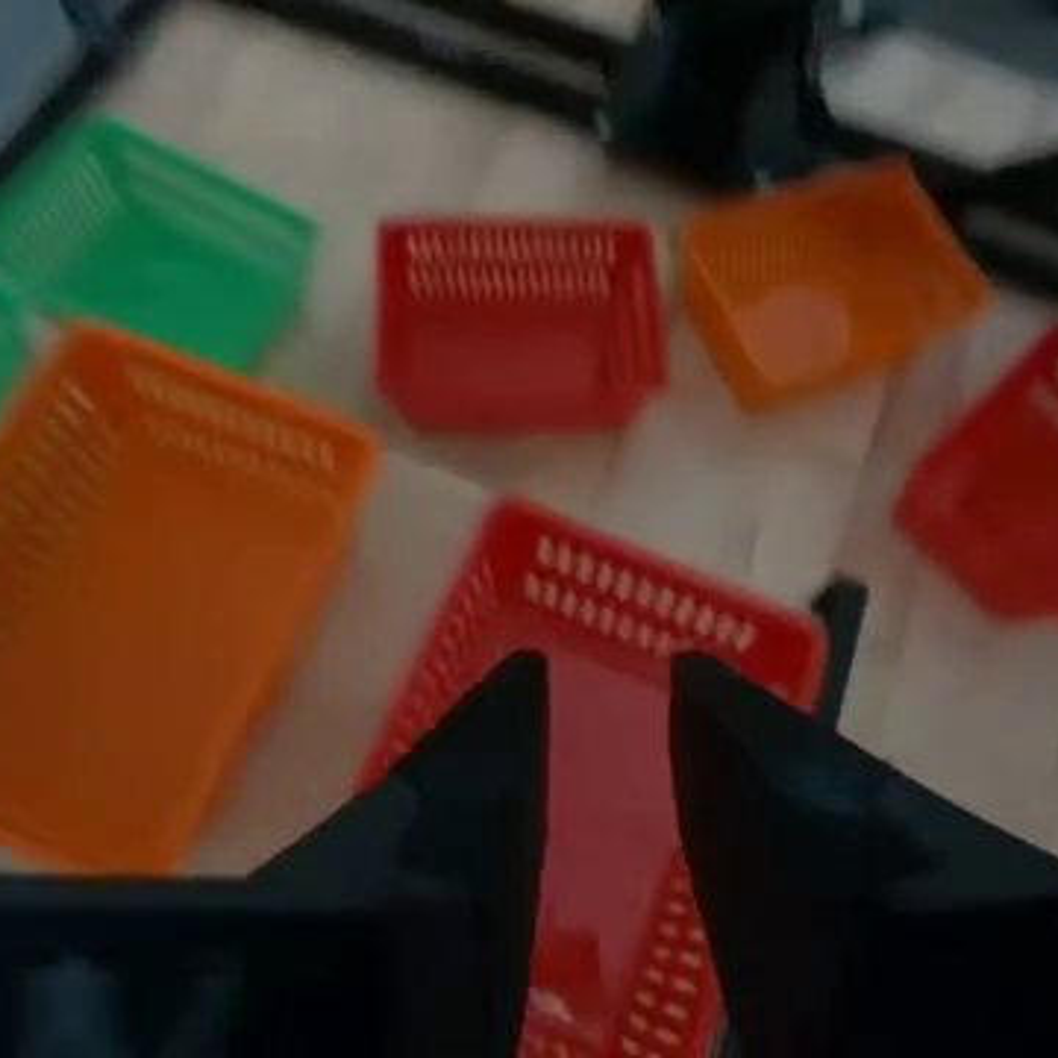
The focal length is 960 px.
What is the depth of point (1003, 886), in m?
0.06
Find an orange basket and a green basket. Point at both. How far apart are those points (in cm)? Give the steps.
Orange basket: at (833, 277), depth: about 59.7 cm
Green basket: at (127, 236), depth: about 55.2 cm
Difference across the image: about 42.5 cm
Depth difference = 59.7 - 55.2 = 4.5 cm
Total distance = sqrt(difference across the image^2 + depth difference^2) = sqrt(42.5^2 + 4.5^2) = 42.7 cm
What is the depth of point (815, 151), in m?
0.62
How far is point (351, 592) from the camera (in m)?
0.34
